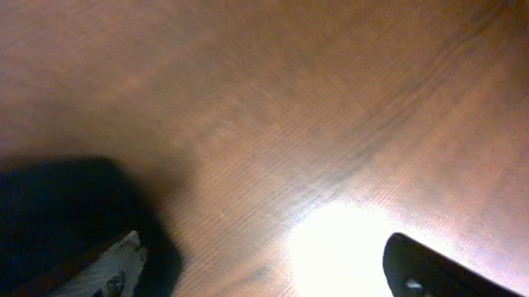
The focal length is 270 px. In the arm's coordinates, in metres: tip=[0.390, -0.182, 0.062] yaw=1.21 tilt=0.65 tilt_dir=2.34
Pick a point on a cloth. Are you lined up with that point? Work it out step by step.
Cloth: at (57, 215)
Spot straight below the gripper: (226, 221)
Gap right in the picture ≈ -0.088 m
Gap up in the picture ≈ 0.005 m
Picture right, in the arm's axes = (cos(yaw), sin(yaw)) = (cos(1.21), sin(1.21)) = (0.353, 0.936)
Picture up, in the arm's axes = (-sin(yaw), cos(yaw)) = (-0.936, 0.353)
Move = gap right × picture right + gap up × picture up = -0.088 × (0.353, 0.936) + 0.005 × (-0.936, 0.353) = (-0.036, -0.081) m
New position = tip + move = (0.390, -0.182) + (-0.036, -0.081) = (0.354, -0.263) m
Length of the move = √((-0.036)² + (-0.081)²) = 0.089 m
Lined up (within 0.02 m)? 0.089 ≥ 0.02, so no
